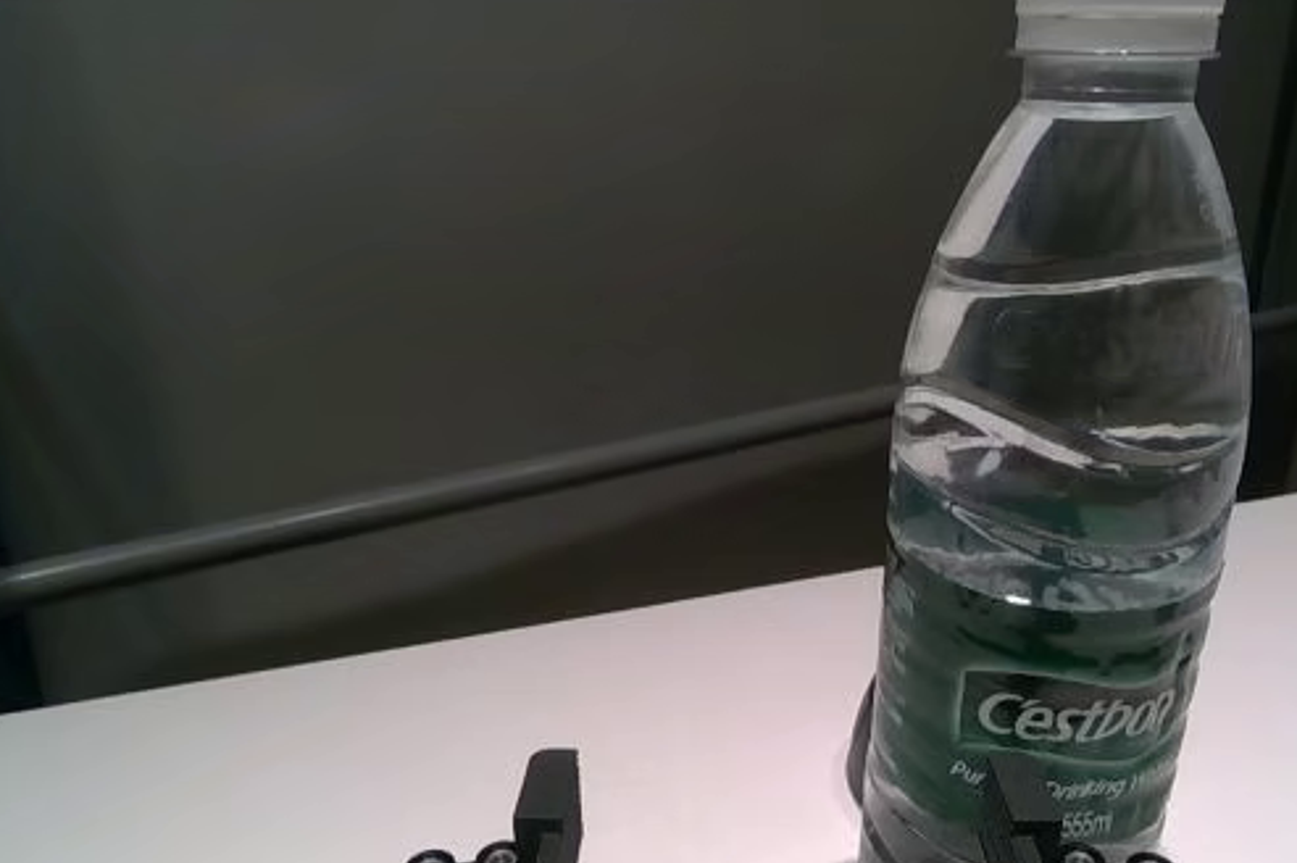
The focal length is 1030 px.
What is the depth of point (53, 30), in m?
0.627
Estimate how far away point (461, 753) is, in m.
0.345
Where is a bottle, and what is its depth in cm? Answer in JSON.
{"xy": [1066, 451], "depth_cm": 17.3}
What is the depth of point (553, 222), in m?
0.815
